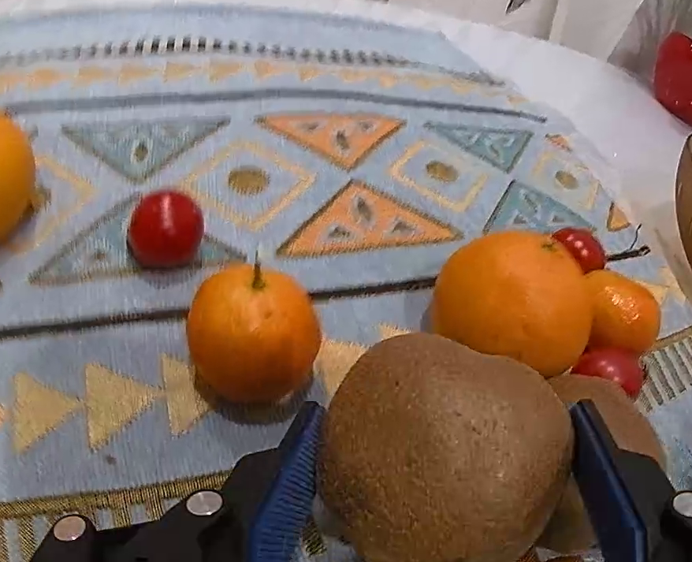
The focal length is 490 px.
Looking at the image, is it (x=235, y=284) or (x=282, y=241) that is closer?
(x=235, y=284)

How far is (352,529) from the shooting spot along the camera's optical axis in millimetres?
92

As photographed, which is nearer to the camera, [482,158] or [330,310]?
[330,310]

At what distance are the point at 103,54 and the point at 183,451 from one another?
24.1cm

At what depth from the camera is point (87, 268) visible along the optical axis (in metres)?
0.163

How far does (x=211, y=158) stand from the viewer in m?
0.212

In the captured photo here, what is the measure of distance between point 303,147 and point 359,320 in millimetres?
97

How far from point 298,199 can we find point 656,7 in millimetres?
725

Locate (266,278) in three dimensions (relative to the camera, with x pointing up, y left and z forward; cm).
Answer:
(0.1, 2.3, 13.9)

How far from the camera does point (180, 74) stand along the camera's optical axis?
0.247 metres

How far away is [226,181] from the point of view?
0.207 meters

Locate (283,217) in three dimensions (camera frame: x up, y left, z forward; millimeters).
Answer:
(26, 27, 202)

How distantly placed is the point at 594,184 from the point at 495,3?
0.464m

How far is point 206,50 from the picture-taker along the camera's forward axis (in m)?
0.274

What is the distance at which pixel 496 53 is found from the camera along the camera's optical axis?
46.0 cm

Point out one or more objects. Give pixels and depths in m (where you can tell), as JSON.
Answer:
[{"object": "large orange", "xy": [513, 299], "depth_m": 0.145}, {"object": "tomato", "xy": [578, 246]}, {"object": "held kiwi", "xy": [440, 459], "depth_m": 0.085}]

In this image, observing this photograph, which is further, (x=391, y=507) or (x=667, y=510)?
(x=391, y=507)

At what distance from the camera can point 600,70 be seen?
1.893ft
